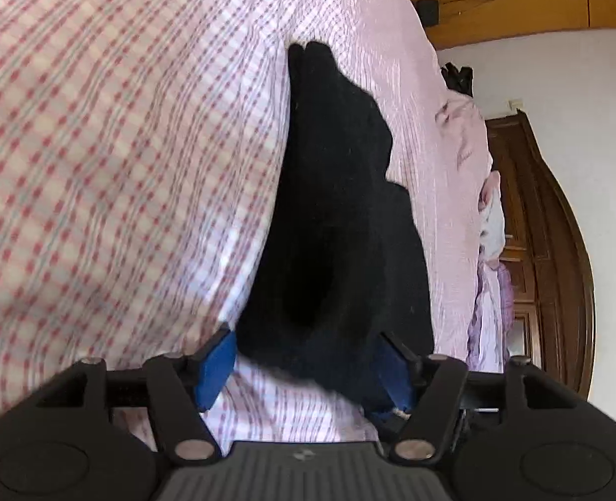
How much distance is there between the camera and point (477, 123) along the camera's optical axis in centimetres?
161.4

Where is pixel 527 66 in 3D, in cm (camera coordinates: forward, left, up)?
(237.6, -175.4, 147.8)

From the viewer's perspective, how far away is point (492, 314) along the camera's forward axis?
1437mm

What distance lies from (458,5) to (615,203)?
6.089 ft

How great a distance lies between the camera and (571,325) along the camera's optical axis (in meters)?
1.574

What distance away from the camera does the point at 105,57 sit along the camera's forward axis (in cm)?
12.2

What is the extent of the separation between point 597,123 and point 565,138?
0.337 m

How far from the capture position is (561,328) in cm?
160.4

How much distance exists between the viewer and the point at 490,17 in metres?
2.376

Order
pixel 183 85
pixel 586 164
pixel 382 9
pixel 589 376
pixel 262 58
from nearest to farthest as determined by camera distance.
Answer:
pixel 183 85 < pixel 262 58 < pixel 382 9 < pixel 589 376 < pixel 586 164

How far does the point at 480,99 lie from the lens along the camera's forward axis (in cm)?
247.0

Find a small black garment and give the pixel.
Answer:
[335, 218]

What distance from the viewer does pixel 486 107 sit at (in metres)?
2.428

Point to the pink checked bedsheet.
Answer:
(82, 163)

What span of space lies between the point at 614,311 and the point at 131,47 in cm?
240.8

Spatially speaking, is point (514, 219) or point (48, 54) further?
point (514, 219)

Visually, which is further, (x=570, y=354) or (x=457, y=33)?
(x=457, y=33)

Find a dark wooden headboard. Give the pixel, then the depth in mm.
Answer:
(550, 249), 1761 mm

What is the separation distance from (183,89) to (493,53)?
327.1 centimetres

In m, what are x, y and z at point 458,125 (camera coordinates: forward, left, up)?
(1.430, -0.626, 0.523)
